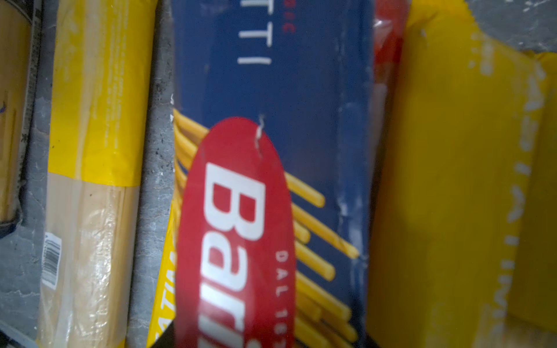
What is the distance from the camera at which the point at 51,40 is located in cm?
18.1

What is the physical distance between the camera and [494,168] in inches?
3.07

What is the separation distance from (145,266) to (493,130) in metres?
0.23

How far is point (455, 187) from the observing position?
7.6 cm

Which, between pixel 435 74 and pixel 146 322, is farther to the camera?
pixel 146 322

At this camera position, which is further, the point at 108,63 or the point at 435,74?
the point at 108,63

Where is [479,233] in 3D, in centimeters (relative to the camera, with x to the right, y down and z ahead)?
(8.3, 2.2, 7.7)

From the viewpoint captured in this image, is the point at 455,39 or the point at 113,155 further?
the point at 113,155

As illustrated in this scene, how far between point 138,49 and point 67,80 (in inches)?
2.38

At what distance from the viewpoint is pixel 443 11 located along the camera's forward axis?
8.1cm

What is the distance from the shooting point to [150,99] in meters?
0.16

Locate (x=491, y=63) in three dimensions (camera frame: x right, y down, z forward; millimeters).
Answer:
(91, -42, 79)

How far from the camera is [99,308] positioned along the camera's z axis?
0.487 ft

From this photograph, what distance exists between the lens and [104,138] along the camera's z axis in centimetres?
14.2

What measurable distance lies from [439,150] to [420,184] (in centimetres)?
1.5

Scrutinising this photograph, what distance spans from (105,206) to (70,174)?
38 mm

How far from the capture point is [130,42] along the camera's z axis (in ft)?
0.46
